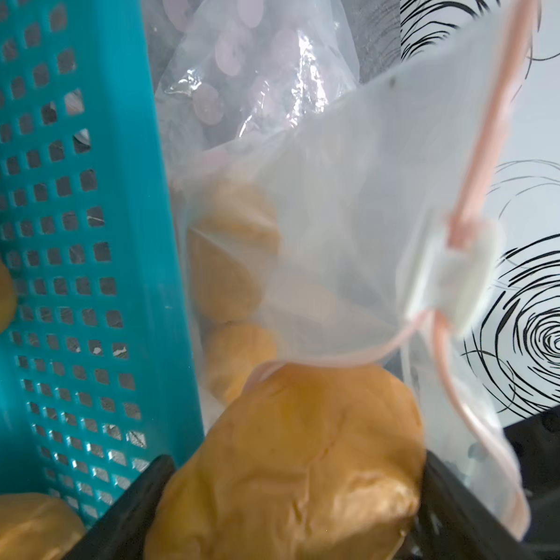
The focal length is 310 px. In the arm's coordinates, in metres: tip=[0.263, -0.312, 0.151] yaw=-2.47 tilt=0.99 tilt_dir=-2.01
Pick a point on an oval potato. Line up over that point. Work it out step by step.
Oval potato: pixel (295, 437)
Spot straight below the gripper: (211, 422)
Error right in the picture ≈ -0.015 m, ignoring height (the point only appears right of the landing spot because of the viewpoint)
Error up in the picture ≈ 0.018 m, ignoring height (the point only appears below the landing spot because of the viewpoint)
Picture right, in the arm's axes = (cos(yaw), sin(yaw)) = (cos(-2.47), sin(-2.47)) = (-0.783, -0.622)
Picture up, in the arm's axes = (-sin(yaw), cos(yaw)) = (0.622, -0.783)
Move = error right · picture right + error up · picture up = -0.015 · (-0.783, -0.622) + 0.018 · (0.622, -0.783) = (0.023, -0.005) m
Goal = tip + move = (0.263, -0.312) + (0.023, -0.005) = (0.286, -0.317) m
Distance to move = √(0.023² + (-0.005)²) = 0.024 m
Lined up before moving (within 0.02 m)? 0.024 ≥ 0.02, so no
